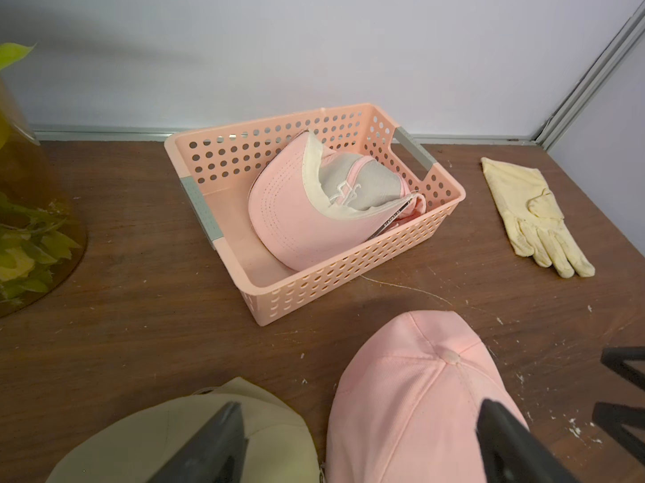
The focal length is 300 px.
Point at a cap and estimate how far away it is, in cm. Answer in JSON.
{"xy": [420, 378], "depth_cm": 20.5}
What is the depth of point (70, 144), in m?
0.39
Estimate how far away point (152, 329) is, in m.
0.28
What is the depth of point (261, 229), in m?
0.36
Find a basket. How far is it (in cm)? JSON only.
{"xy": [220, 157], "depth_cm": 37.0}
